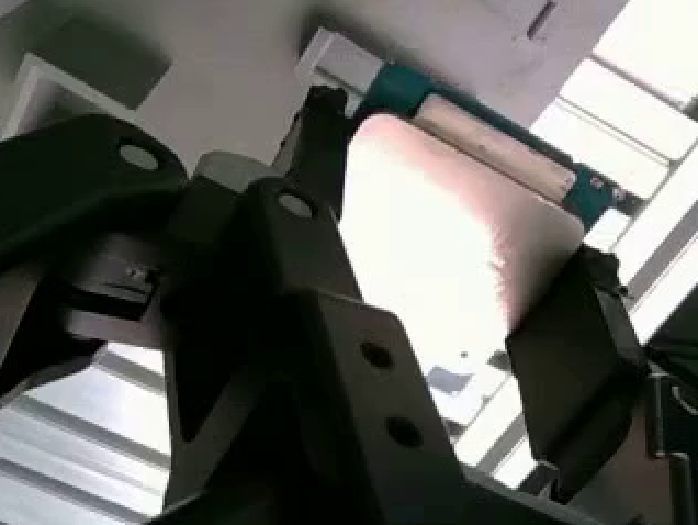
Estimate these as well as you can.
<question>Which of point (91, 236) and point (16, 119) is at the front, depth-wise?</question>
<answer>Point (91, 236) is the nearer one.</answer>
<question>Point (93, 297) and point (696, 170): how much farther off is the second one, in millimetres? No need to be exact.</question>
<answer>Point (696, 170) sits 188 mm further back.</answer>
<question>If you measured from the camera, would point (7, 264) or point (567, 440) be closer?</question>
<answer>Point (7, 264) sits closer.</answer>
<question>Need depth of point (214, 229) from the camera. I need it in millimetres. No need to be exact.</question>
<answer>I'd say 108 mm.</answer>
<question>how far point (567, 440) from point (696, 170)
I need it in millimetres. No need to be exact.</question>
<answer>191 mm</answer>
